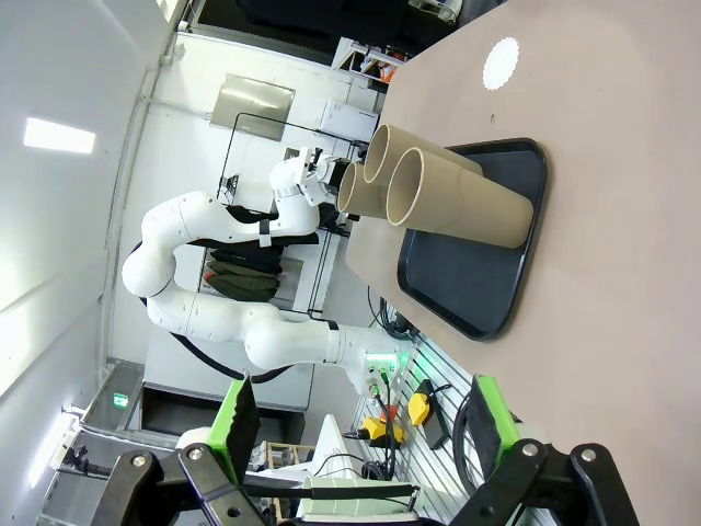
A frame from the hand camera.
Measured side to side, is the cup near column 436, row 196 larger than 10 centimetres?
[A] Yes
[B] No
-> B
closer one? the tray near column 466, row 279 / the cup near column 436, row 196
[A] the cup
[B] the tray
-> A
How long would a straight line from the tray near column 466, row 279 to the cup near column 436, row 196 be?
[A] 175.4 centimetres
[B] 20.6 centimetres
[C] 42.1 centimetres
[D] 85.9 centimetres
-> B
